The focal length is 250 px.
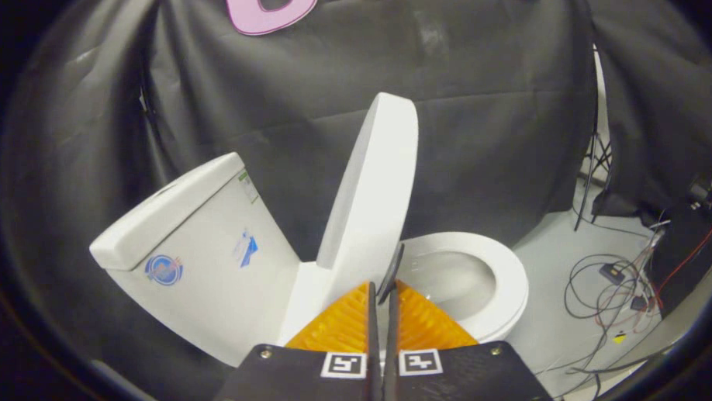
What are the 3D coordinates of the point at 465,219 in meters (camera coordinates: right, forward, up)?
(0.376, 0.818, -0.077)

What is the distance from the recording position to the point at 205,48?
1.792ft

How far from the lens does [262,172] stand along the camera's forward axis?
0.762 metres

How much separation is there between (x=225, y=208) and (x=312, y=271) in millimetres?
280

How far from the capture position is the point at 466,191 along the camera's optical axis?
76.5 cm

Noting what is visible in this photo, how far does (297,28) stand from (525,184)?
3.042 ft

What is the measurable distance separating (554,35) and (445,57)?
43.5cm

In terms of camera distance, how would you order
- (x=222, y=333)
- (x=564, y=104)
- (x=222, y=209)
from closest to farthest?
(x=222, y=333), (x=222, y=209), (x=564, y=104)

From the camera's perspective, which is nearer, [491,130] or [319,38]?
[319,38]

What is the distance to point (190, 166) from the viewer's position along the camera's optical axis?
0.595m

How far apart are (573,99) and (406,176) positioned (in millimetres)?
918

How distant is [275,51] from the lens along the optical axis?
1.889ft

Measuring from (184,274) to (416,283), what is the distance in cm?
44.6

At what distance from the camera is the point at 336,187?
0.776 m

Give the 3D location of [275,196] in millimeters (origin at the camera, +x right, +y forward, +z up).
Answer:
(-263, 803, 12)

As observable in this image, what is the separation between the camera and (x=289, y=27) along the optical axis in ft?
1.761

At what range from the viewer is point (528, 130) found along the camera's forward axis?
64.4 centimetres

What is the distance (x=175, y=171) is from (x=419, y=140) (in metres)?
0.701

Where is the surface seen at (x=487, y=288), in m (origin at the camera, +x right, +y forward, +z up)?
(0.247, 0.415, -0.200)

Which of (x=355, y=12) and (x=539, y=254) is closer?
(x=355, y=12)

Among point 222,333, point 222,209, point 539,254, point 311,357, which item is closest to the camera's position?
point 311,357

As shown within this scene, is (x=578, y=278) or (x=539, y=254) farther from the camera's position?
(x=539, y=254)

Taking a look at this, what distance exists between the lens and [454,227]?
840 millimetres
